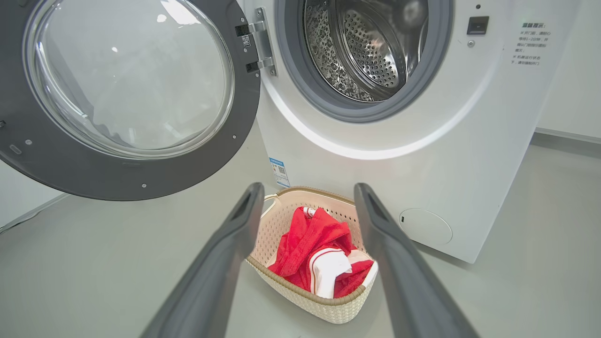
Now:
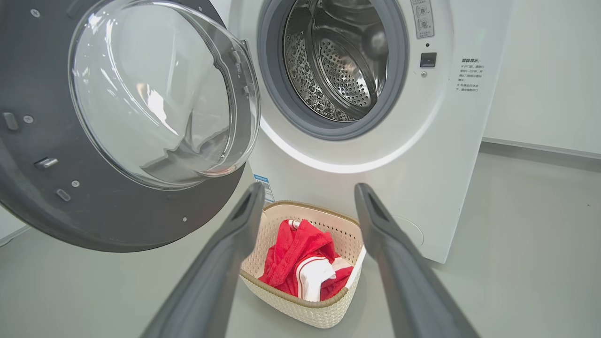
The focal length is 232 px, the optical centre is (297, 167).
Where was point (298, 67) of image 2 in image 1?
[320, 42]
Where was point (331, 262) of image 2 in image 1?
[347, 254]
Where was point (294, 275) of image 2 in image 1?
[307, 266]
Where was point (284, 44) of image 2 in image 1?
[305, 12]
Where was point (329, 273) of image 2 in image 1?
[345, 267]
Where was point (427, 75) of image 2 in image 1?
[475, 44]
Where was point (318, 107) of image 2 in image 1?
[340, 86]
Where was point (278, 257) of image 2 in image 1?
[291, 245]
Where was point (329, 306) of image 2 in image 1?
[343, 304]
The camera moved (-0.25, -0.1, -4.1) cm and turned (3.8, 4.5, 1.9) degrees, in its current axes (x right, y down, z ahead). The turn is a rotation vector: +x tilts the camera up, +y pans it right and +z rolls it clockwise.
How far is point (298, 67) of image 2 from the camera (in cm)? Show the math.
Match in image 1: (320, 42)
Lens distortion: small
With the camera's turn undone = (320, 42) rotated by (-3.8, -4.5, -1.9) degrees = (298, 61)
Disparity in y = 61 - 67 = -6 px, too small to triangulate
Depth by eye ≈ 50.7 cm
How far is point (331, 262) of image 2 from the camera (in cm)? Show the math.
Match in image 1: (347, 254)
Lens distortion: small
With the camera's turn undone = (347, 254) rotated by (-3.8, -4.5, -1.9) degrees = (332, 269)
Disparity in y = 269 - 262 = 7 px, too small to triangulate
Depth by eye ≈ 54.3 cm
